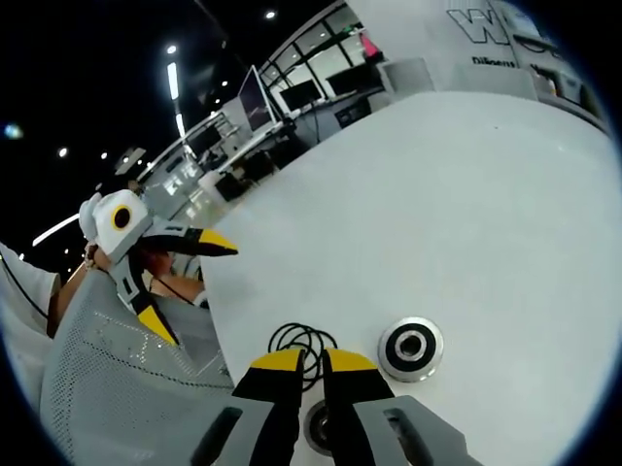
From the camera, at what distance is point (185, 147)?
141.75 inches

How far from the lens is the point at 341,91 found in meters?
2.40

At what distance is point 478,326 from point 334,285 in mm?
131

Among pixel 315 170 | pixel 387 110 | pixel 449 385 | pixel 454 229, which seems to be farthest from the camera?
pixel 387 110

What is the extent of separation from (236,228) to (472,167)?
1.424ft

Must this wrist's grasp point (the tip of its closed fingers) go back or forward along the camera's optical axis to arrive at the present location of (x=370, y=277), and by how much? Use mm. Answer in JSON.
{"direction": "forward", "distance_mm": 52}

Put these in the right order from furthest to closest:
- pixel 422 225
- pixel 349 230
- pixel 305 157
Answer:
1. pixel 305 157
2. pixel 349 230
3. pixel 422 225

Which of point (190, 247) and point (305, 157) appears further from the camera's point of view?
point (305, 157)

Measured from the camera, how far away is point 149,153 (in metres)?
3.14

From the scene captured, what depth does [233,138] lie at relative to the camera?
11.728 feet

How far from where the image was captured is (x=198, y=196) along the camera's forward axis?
4.01 meters

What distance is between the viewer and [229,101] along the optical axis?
3.61 meters

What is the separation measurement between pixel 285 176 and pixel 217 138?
324.3 centimetres

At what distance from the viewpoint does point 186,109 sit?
9.492 ft

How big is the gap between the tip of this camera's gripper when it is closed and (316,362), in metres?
0.03

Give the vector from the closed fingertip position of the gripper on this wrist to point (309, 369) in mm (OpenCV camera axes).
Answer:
(-7, 34, 15)

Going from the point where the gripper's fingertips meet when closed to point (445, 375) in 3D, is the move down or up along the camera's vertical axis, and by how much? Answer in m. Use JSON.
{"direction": "down", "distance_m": 0.020}

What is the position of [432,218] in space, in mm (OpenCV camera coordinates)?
(123, -29, 186)

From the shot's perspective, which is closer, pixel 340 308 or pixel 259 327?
pixel 340 308

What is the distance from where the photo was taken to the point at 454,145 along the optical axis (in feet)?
0.86

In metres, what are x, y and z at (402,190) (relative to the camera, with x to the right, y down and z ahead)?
(0.114, -0.072, 0.239)

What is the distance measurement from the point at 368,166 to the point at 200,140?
3503 millimetres

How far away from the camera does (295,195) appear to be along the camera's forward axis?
375mm

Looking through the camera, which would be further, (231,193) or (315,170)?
(231,193)

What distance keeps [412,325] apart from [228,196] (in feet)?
12.29

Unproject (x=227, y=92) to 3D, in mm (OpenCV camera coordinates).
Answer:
(-1969, -3553, 3434)
